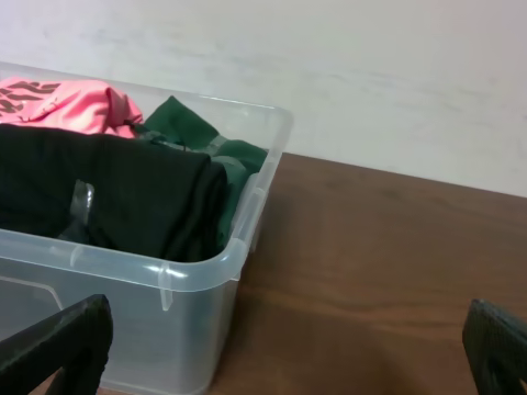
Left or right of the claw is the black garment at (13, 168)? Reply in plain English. With respect to the fingers, the black garment at (13, 168) is located on the left.
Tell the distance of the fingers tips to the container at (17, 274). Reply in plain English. The straight-line distance between the gripper tips and the container at (17, 274) is 17.3 cm.
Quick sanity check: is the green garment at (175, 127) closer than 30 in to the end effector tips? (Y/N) Y
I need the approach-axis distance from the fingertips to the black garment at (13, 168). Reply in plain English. Along where the gripper points, the separation between its tips and the black garment at (13, 168) is 14.3 cm.
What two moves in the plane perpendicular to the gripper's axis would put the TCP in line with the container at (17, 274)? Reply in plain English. To center the container at (17, 274) on the tool axis, the gripper moves 14.6 cm left and 4.6 cm down.
